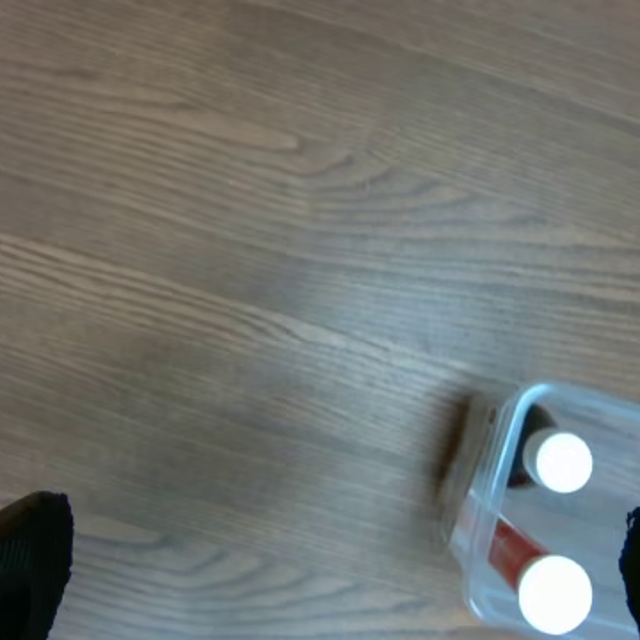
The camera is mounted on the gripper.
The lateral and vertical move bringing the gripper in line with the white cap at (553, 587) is 9.6 cm to the right and 15.3 cm down.
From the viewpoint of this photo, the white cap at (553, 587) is 26.3 cm away.
